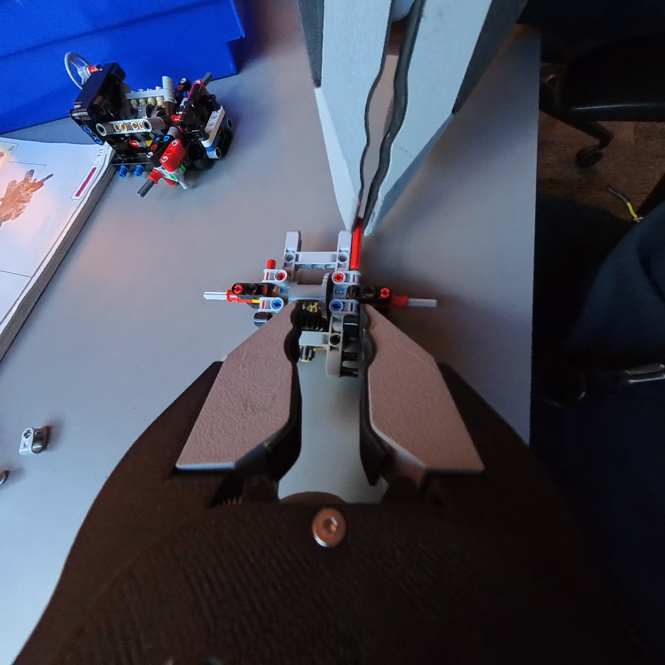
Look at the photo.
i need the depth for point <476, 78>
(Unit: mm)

115 mm

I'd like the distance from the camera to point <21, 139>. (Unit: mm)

277 mm

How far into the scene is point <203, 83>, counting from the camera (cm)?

24 cm

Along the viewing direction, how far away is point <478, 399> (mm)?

80 mm

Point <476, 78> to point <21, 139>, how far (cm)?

41 cm

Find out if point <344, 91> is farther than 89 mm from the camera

yes

